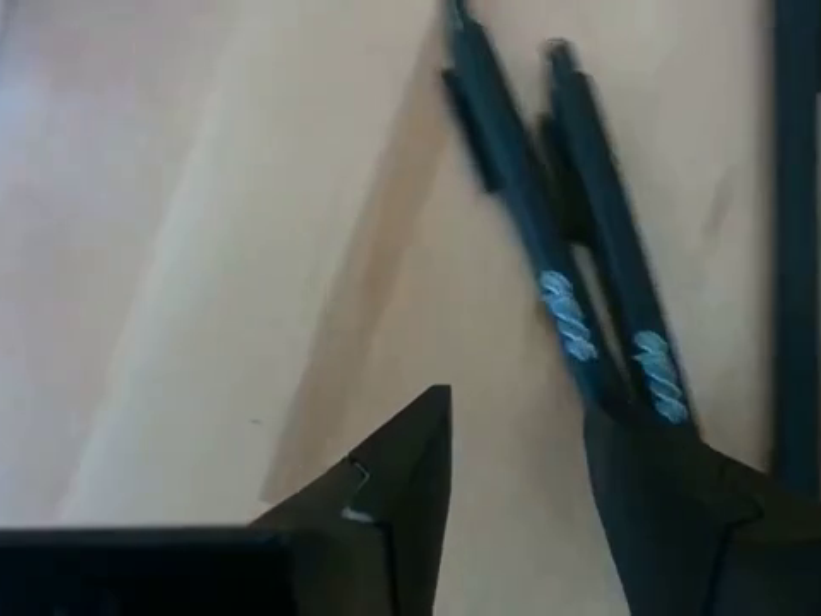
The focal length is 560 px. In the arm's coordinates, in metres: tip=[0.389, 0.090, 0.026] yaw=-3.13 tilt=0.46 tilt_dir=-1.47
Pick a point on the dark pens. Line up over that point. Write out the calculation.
Dark pens: pixel (575, 276)
Where the gripper would land: (516, 405)
Offset right in the picture ≈ 0.013 m
Offset up in the picture ≈ 0.029 m
Picture right, in the arm's axes = (cos(yaw), sin(yaw)) = (cos(-3.13), sin(-3.13)) = (-1.000, -0.012)
Picture up, in the arm's axes = (-sin(yaw), cos(yaw)) = (0.012, -1.000)
Move = offset right * picture right + offset up * picture up = 0.013 * (-1.000, -0.012) + 0.029 * (0.012, -1.000) = (-0.013, -0.029) m
Goal = tip + move = (0.389, 0.090) + (-0.013, -0.029) = (0.376, 0.061) m
Distance to move = sqrt((-0.013)^2 + (-0.029)^2) = 0.032 m
Lined up already (within 0.02 m)? 0.032 >= 0.02, so no
